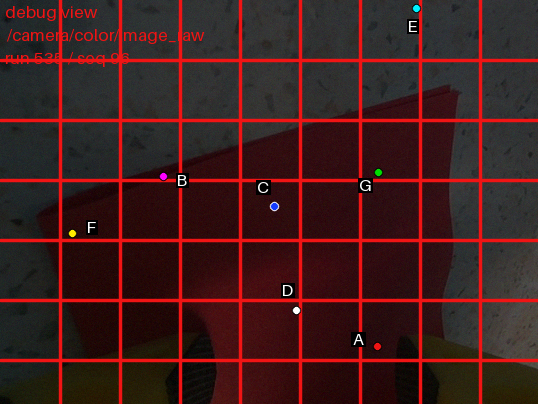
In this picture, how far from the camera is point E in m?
0.090 m

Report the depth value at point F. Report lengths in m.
0.071 m

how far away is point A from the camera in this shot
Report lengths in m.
0.125 m

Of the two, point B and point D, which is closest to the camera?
point B

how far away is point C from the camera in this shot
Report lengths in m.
0.089 m

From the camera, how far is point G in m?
0.101 m

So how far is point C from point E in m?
0.052 m

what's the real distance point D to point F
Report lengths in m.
0.053 m

